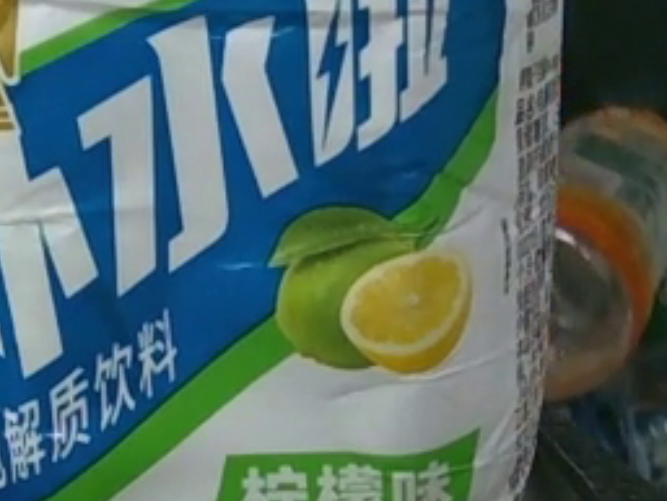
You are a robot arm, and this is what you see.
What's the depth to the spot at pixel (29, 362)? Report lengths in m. 0.096
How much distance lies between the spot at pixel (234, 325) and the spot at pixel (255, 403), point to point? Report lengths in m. 0.008
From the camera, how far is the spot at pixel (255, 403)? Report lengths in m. 0.099
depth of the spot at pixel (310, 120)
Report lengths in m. 0.090
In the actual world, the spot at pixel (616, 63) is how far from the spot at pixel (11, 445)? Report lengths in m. 0.426
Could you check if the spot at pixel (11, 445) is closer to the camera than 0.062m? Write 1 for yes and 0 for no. 0
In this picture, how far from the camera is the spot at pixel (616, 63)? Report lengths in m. 0.486
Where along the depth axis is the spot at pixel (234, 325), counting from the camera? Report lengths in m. 0.096
